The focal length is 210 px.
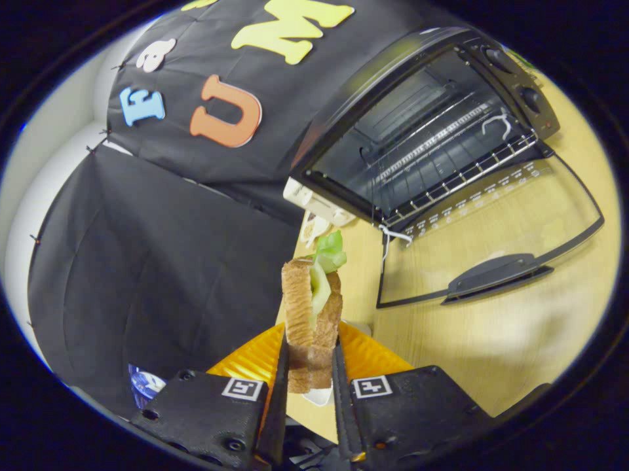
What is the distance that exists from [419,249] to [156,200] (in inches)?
41.31

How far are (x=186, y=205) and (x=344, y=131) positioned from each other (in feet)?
2.945

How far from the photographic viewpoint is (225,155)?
0.747 m

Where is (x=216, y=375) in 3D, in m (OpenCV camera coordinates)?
(-0.039, 0.064, 0.061)

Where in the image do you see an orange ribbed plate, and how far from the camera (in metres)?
[367, 356], 0.089 metres

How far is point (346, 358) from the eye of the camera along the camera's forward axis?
0.089 m

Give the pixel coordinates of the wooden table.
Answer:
(514,340)

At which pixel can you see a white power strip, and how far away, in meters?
(314,203), 0.392 meters

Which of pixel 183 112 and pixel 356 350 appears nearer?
pixel 356 350

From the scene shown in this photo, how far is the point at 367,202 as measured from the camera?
0.274 m

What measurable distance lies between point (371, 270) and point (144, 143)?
48.62 inches

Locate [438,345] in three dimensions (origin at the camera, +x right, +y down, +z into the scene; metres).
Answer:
(0.125, 0.124, 0.162)

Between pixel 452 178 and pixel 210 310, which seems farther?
pixel 210 310

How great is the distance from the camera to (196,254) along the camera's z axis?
80.3 centimetres

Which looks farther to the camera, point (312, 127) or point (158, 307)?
point (158, 307)

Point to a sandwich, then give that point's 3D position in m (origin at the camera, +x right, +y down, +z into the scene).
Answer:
[311,307], at (-0.001, 0.044, 0.108)

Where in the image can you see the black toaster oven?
(429, 124)

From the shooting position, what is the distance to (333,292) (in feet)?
0.390

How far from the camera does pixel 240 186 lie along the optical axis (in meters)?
0.864

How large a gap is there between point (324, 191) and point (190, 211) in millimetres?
814

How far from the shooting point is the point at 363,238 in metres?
0.375

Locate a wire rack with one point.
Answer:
(462, 173)

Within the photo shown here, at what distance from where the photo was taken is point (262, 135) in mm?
643
